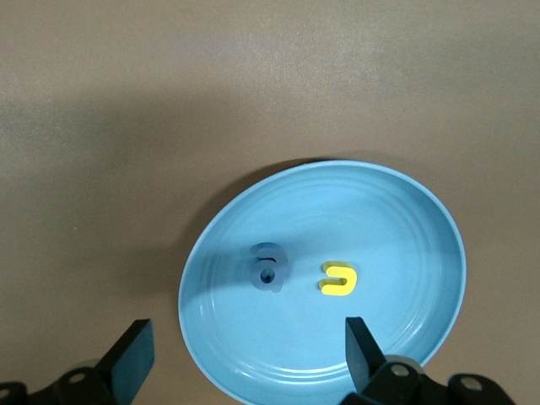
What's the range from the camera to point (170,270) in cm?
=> 22.6 centimeters
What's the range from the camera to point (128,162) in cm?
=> 20.1 centimeters
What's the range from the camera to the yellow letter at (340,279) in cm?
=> 23.6 centimeters
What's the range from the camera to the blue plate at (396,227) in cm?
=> 22.8 centimeters
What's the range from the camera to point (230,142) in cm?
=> 20.4 centimeters
